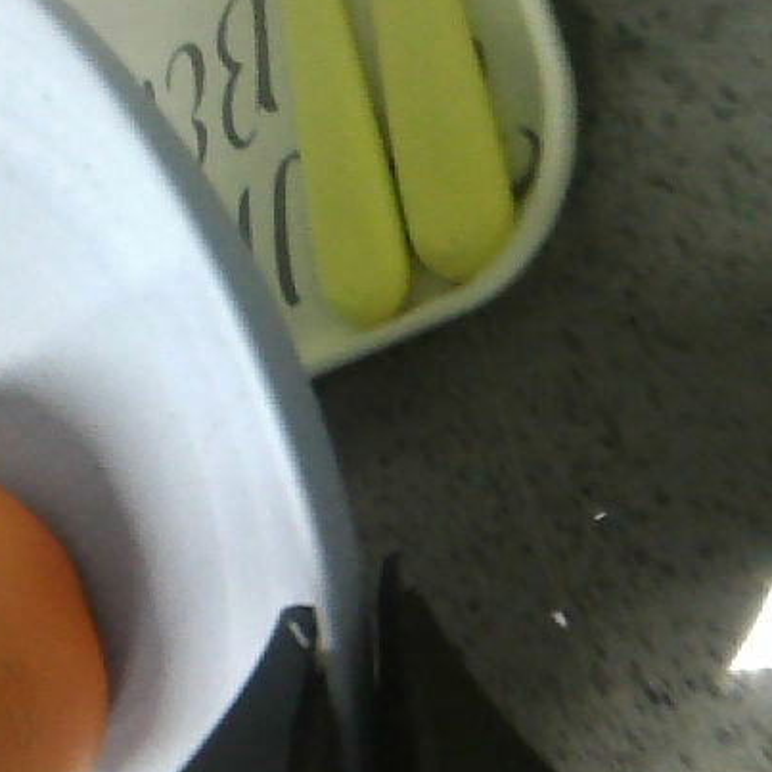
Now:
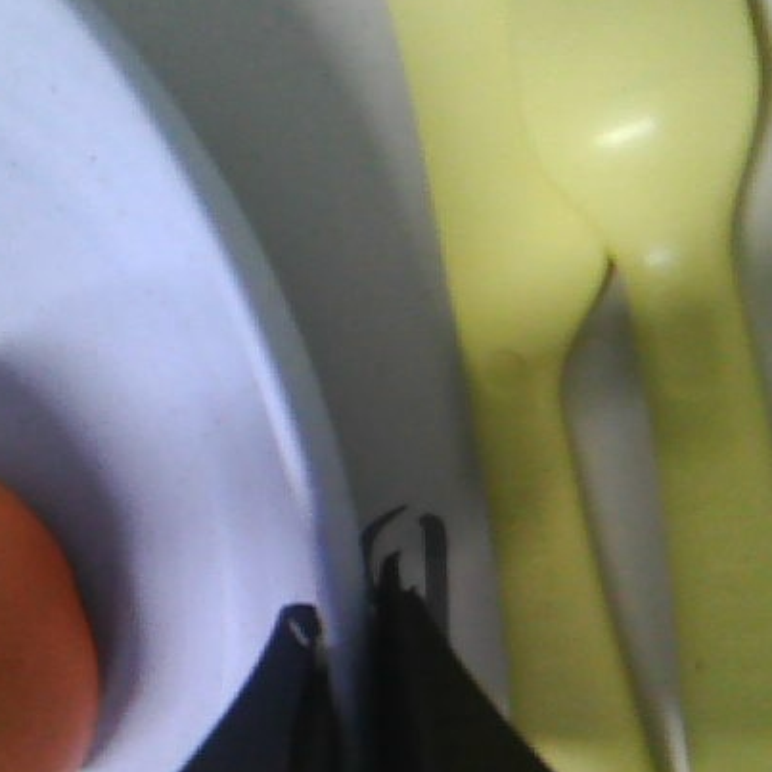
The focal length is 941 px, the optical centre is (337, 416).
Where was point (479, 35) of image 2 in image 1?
out of view
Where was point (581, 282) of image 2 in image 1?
out of view
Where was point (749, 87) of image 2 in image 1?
out of view
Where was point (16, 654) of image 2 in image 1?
moved
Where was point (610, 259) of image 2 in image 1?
out of view
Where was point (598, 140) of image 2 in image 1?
out of view
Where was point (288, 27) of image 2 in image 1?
out of view
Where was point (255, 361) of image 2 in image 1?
moved
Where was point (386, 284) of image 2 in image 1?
out of view
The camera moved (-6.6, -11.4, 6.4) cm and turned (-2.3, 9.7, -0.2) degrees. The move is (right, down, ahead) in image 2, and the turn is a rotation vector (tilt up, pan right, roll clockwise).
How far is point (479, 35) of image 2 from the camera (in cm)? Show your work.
Same point in image 1: out of view, so can't triangulate
Estimated depth ≈ 11.8 cm
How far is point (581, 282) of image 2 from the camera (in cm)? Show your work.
Same point in image 1: out of view, so can't triangulate
Estimated depth ≈ 11.6 cm
